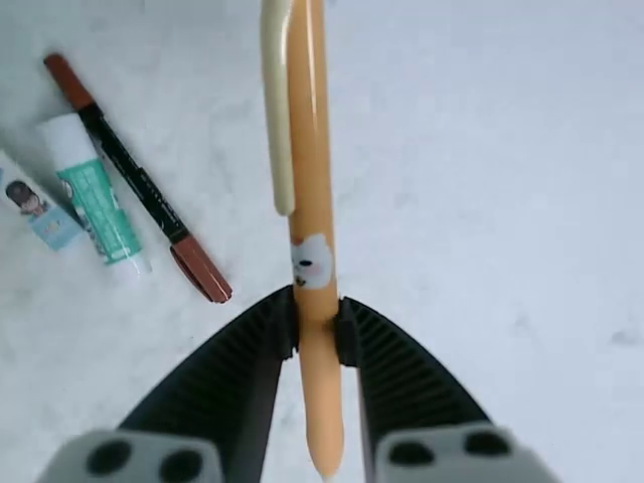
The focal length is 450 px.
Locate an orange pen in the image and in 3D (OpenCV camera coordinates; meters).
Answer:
(307, 182), at (-0.006, -0.014, 0.109)

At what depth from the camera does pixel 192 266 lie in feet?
0.794

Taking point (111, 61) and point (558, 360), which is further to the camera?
point (558, 360)

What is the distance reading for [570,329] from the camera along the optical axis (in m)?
0.321

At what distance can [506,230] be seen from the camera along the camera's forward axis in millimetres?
293

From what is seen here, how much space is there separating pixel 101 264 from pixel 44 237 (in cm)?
2.8

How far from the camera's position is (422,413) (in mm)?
87

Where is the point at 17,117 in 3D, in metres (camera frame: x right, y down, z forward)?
(-0.147, -0.058, 0.212)

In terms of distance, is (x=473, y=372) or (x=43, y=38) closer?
(x=43, y=38)

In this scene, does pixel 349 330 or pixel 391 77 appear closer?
pixel 349 330

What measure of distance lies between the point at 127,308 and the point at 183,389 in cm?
16.9

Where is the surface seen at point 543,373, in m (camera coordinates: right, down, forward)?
(0.149, 0.093, 0.323)

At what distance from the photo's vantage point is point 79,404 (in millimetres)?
245

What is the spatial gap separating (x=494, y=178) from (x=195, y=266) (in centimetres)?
18.6

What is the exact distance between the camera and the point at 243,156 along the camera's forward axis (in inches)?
9.52

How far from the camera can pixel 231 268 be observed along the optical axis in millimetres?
252

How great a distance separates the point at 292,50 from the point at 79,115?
0.164m

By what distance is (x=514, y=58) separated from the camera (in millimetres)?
269
